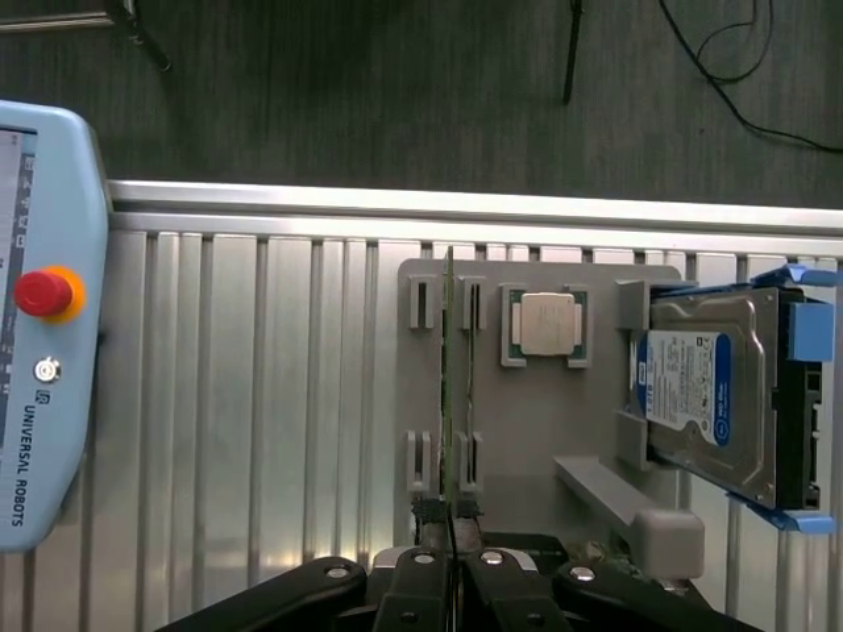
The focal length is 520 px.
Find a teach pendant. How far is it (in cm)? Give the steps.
Pixel: (46, 331)
Edge pixels: (54, 108), (54, 519)
Apparent span = 519 - 108 = 411 px
Physical span ≈ 27.3 cm
Depth = focal length · physical span / apparent span = 520 · 27.3 / 411 = 34.5 cm
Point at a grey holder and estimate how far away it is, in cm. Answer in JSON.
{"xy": [528, 420], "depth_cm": 37.3}
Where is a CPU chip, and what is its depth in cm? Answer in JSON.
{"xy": [547, 323], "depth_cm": 36.1}
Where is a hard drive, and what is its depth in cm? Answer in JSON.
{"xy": [710, 396], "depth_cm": 27.5}
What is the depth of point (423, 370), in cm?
37.0
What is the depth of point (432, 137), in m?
1.22
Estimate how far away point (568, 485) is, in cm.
35.0
